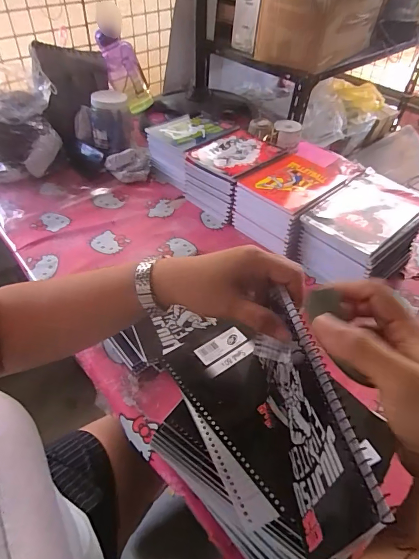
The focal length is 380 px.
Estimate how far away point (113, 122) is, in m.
1.000
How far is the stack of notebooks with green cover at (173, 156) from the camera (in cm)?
101.6
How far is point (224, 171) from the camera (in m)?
0.879
